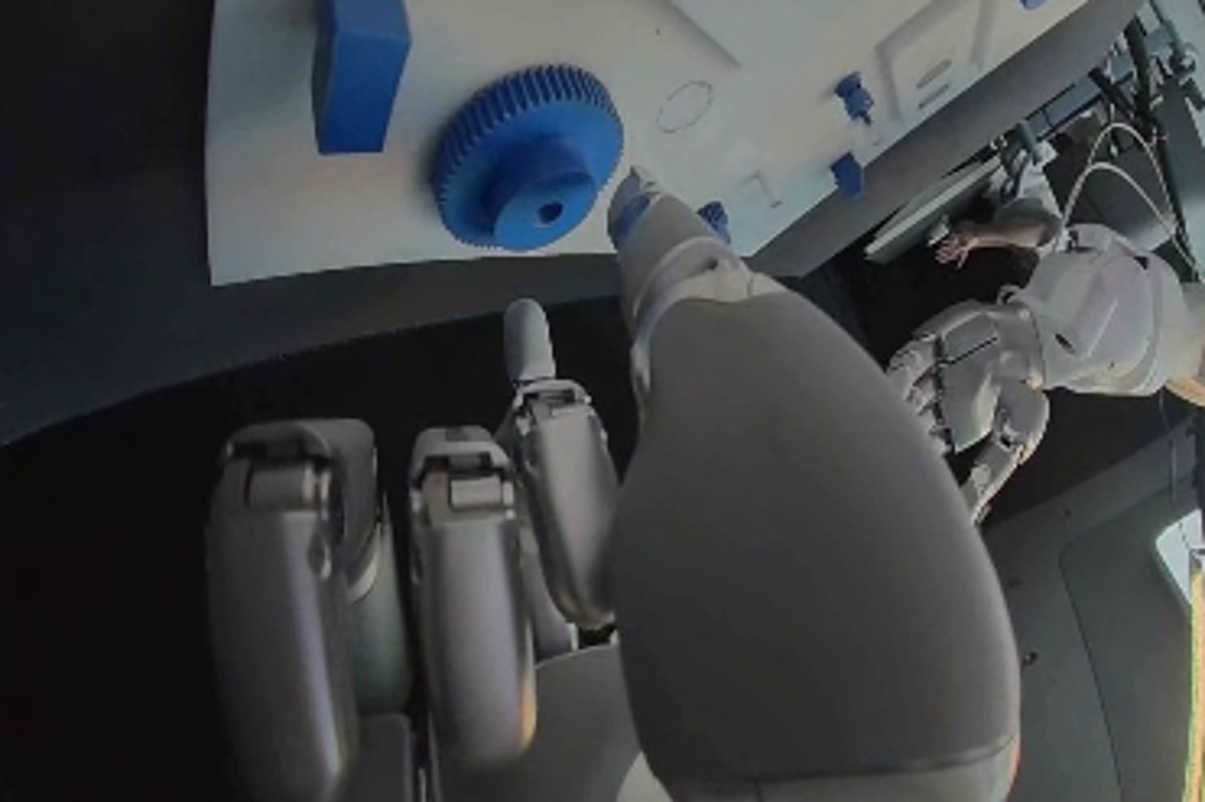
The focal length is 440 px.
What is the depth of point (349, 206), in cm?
10.9
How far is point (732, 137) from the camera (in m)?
0.20
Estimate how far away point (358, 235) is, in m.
0.12
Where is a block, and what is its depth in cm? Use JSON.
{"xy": [362, 40], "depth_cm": 5.0}
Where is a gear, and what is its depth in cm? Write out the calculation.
Location: (521, 154)
Endpoints: (451, 233), (600, 84)
Span in pixels = √((600 − 451)² + (233 − 84)²) = 211 px
Physical span ≈ 5.7 cm
Distance = focal length × physical span / span in pixels = 440 × 5.7 / 211 = 11.9 cm
